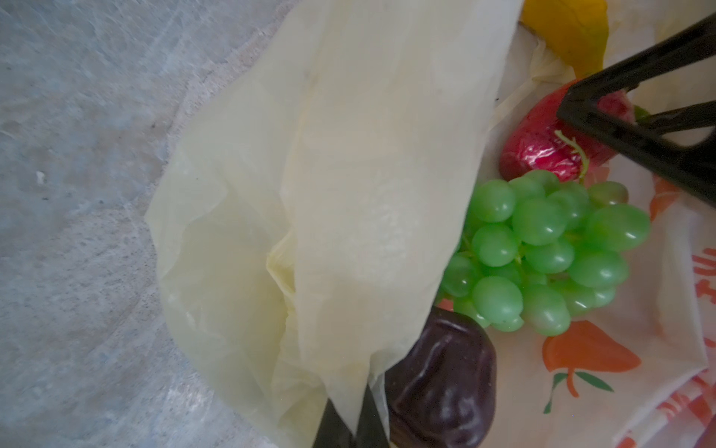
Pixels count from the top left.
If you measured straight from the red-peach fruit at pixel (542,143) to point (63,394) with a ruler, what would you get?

Straight line: 25 centimeters.

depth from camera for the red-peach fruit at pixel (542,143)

Around 14 centimeters.

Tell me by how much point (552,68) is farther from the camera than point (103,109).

by 7 centimeters

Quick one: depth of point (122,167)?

Approximately 11 centimeters.

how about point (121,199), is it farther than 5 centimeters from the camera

yes

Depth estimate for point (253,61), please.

Point (253,61) sits about 12 centimeters away.

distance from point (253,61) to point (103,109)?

About 7 centimeters.

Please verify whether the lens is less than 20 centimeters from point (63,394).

yes

